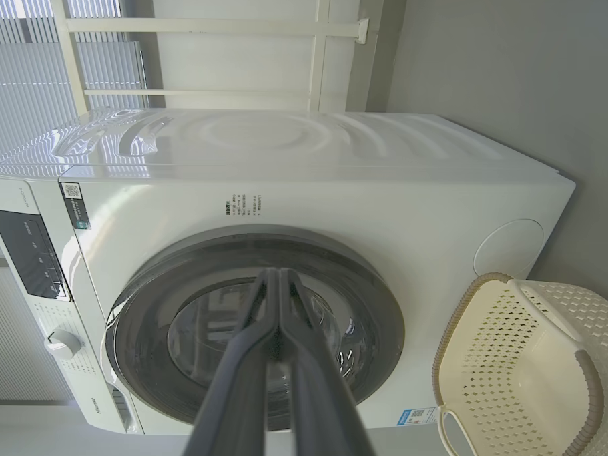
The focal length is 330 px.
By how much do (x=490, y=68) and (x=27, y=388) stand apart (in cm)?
240.2

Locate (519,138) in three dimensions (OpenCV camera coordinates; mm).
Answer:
(354, -148, 569)

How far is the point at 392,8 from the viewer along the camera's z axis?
0.982 meters

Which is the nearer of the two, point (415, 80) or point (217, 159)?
point (217, 159)

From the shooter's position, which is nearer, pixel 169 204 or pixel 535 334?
pixel 169 204

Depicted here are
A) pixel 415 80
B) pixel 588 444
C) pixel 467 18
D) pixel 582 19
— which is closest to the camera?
pixel 588 444

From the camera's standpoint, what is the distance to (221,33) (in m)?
0.989

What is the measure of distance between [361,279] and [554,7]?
48.4 centimetres

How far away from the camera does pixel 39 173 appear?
36.3cm

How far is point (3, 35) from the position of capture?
2.948ft

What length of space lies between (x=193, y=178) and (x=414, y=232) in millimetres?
307

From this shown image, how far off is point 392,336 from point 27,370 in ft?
6.425

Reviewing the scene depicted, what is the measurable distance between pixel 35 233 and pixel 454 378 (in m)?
0.680

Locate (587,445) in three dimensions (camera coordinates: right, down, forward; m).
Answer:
(0.294, 0.225, 0.353)

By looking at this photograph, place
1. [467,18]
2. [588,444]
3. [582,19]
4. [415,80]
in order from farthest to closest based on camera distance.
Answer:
[415,80], [467,18], [582,19], [588,444]

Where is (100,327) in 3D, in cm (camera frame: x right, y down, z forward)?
(-32.1, 15.9, 48.4)

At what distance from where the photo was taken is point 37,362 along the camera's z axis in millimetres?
1521

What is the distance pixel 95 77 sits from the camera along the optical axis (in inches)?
38.61

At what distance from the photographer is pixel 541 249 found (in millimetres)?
513

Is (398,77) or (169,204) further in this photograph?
(398,77)

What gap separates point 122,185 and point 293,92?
2.860 feet

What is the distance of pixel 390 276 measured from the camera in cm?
51.1

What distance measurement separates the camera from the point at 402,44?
1.025 metres
